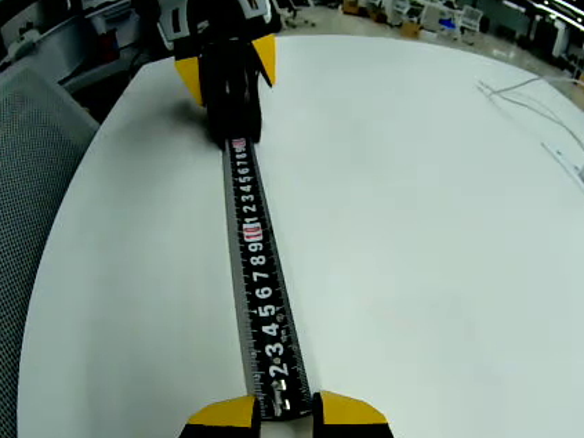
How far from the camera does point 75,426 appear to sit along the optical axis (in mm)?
96

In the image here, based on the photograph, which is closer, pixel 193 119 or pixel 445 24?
pixel 193 119

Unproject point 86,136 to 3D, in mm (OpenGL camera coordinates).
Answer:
(-278, 122, -317)

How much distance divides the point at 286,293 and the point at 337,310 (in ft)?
0.092

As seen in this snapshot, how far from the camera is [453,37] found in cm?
319.5

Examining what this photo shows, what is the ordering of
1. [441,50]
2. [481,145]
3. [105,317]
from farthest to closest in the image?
[441,50] → [481,145] → [105,317]

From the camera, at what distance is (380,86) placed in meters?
0.321

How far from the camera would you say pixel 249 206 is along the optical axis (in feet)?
0.616

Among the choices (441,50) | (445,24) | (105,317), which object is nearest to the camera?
(105,317)

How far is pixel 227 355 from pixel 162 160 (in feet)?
0.594

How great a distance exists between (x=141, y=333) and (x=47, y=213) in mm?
213

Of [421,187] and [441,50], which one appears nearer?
[421,187]

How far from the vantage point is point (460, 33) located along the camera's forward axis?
3178 mm

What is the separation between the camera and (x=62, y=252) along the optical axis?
0.176 metres

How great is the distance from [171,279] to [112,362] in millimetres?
61

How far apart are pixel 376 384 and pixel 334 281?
0.060 meters

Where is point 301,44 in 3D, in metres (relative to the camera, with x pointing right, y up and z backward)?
(0.018, 0.307, -0.449)

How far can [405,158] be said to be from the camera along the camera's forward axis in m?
0.227

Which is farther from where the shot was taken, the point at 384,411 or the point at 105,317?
the point at 105,317

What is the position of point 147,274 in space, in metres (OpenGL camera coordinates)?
(-0.089, -0.032, -0.162)

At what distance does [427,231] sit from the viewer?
177 millimetres

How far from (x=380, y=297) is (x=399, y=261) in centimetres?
2.8

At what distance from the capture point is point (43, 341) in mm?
128
